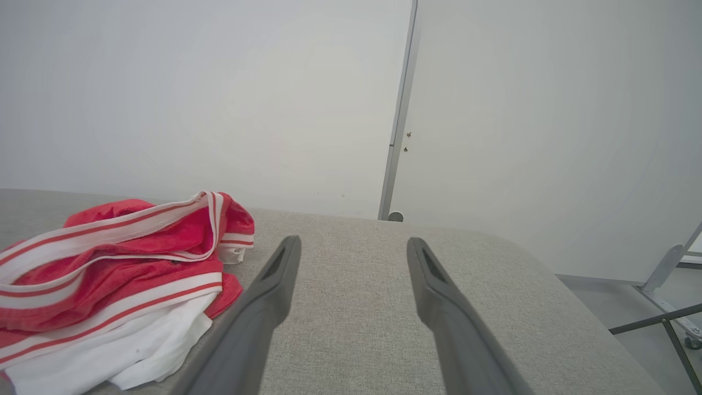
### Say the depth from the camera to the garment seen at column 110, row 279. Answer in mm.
200 millimeters

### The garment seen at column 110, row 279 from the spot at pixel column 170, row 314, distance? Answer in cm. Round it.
5 centimeters

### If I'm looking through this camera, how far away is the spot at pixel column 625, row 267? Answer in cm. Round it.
87 centimeters

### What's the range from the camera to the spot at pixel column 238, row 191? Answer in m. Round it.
0.70 meters

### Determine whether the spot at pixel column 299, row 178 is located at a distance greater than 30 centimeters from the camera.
yes

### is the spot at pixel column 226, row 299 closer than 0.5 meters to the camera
yes

